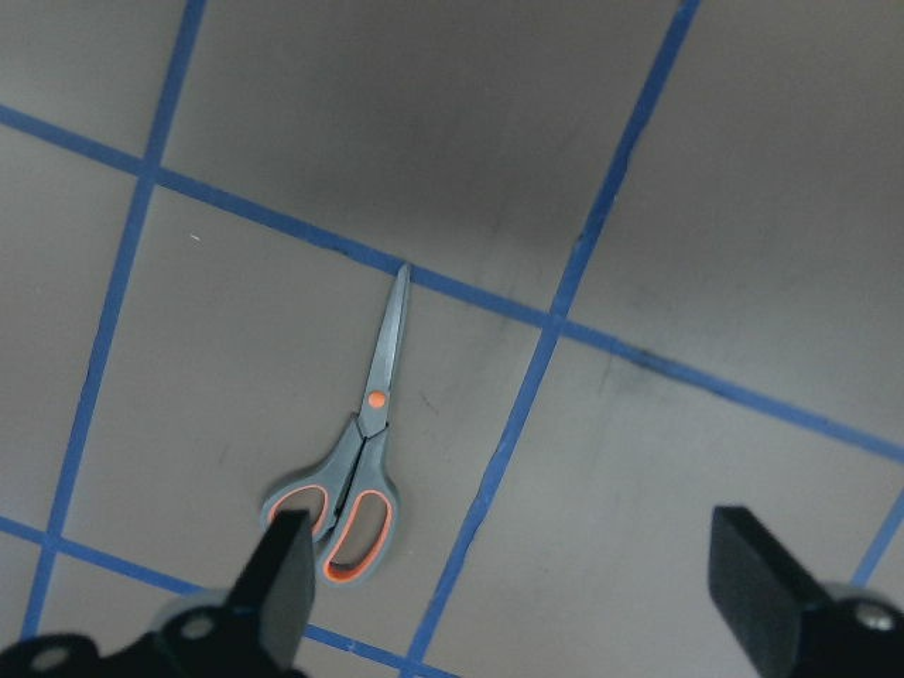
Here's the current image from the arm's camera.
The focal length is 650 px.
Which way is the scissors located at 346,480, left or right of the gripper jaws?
left
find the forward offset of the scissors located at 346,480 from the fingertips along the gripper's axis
0.227m
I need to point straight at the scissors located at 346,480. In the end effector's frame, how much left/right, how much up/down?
0.078m left, 0.051m down
